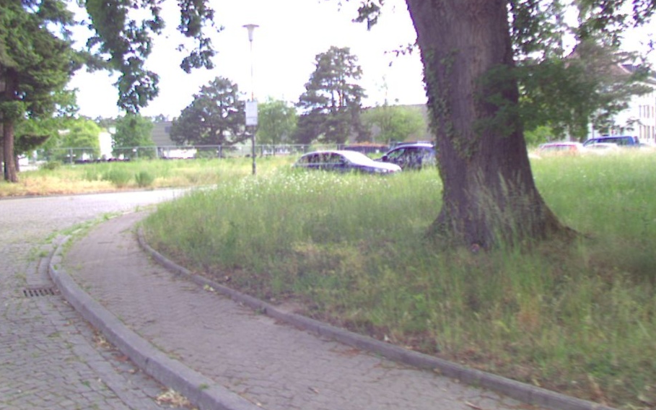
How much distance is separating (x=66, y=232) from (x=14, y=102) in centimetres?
1528

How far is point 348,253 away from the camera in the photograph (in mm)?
8327

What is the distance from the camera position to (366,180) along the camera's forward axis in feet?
74.8

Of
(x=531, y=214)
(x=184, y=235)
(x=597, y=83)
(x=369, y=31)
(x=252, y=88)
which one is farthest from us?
(x=252, y=88)

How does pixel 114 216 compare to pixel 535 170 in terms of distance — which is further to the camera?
pixel 114 216

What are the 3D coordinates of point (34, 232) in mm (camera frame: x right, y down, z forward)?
(-6470, 603, 15466)

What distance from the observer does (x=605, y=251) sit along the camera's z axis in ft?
25.5

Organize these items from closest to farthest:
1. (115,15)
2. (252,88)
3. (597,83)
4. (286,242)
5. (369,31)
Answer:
(597,83) → (286,242) → (115,15) → (369,31) → (252,88)

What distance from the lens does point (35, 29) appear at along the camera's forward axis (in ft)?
85.1

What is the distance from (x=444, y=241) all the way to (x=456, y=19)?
96.8 inches

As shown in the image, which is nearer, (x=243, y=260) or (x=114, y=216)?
(x=243, y=260)

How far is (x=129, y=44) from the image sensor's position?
12335 millimetres

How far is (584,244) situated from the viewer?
8.24m

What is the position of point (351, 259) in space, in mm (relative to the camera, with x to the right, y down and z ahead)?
(246, 591, 8226)

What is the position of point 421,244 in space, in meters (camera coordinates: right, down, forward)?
(1.06, 0.43, 8.45)

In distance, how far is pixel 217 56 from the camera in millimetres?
12366

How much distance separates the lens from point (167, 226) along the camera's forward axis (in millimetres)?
13421

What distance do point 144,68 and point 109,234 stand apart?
329 cm

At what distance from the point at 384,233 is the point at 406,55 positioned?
234 centimetres

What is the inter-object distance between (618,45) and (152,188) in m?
24.1

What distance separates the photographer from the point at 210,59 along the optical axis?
1253cm

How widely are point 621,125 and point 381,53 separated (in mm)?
3003

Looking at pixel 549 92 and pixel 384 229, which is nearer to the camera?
pixel 549 92
